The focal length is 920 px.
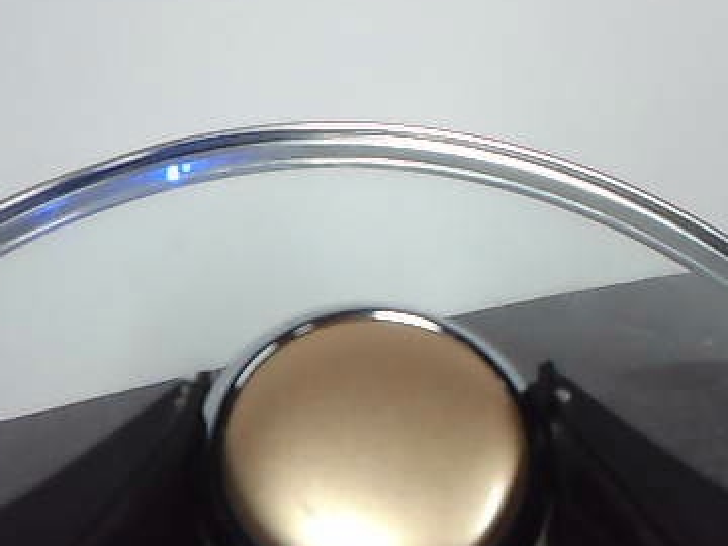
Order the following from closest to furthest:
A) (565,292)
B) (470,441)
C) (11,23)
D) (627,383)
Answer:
(470,441), (11,23), (627,383), (565,292)

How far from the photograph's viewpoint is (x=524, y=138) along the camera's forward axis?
853mm

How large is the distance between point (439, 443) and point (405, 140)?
15.5 cm

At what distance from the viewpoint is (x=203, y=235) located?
2.762ft

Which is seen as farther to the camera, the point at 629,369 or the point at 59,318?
the point at 59,318

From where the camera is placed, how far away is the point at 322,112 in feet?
2.649

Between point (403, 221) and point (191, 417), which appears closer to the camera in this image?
point (191, 417)

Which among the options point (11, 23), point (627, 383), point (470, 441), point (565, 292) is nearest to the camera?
point (470, 441)

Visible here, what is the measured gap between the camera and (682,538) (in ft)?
0.283

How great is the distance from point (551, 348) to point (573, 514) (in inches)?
29.08

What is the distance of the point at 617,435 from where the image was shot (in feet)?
0.424

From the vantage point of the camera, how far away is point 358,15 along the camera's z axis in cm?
77.6

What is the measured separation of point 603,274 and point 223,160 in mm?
758

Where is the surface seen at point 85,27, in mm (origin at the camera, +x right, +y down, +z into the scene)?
(-226, -200, 739)

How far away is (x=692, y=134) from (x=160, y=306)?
0.536 m

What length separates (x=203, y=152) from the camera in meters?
0.250

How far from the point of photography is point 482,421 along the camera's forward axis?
10.2 centimetres

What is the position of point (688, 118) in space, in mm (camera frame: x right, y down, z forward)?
(313, -149, 876)

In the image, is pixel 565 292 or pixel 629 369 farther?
pixel 565 292

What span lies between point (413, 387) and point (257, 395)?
0.018 m

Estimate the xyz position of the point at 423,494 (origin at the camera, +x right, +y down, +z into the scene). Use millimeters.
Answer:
(6, 23, 97)

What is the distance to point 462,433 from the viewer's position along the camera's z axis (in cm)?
10.1

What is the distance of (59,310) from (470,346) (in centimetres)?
79.3
